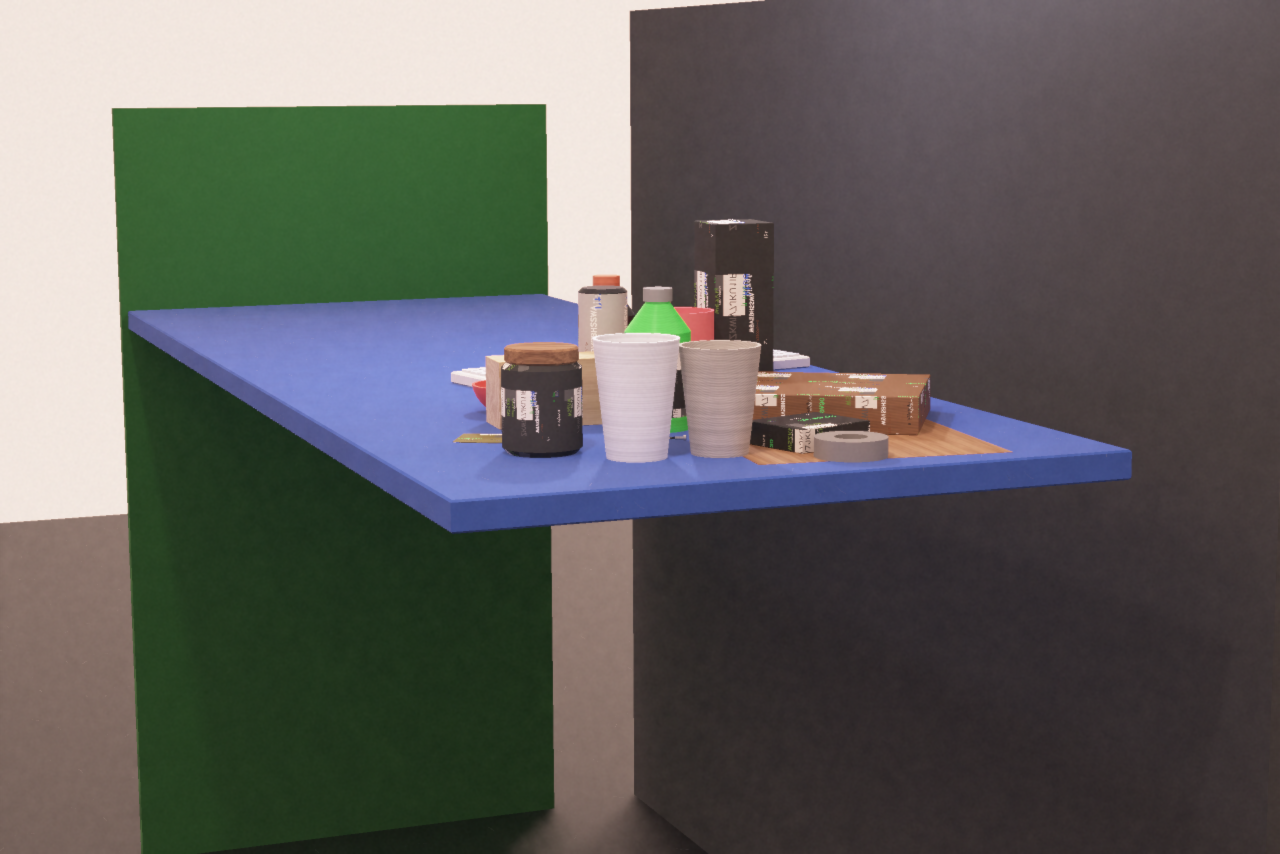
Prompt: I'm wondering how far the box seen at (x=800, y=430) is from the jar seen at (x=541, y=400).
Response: Measured point to point, the jar seen at (x=541, y=400) and the box seen at (x=800, y=430) are 0.25 metres apart.

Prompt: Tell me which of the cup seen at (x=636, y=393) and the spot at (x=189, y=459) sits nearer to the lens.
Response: In this photo, of the cup seen at (x=636, y=393) and the spot at (x=189, y=459), the one closer to the camera is the cup seen at (x=636, y=393).

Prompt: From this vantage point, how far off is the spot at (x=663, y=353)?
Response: From where the picture was taken, the spot at (x=663, y=353) is about 2.14 metres away.

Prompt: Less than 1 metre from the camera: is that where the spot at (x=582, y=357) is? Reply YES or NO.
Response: NO

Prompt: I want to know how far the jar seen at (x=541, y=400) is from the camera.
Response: The z-distance from the camera to the jar seen at (x=541, y=400) is 2.17 metres.

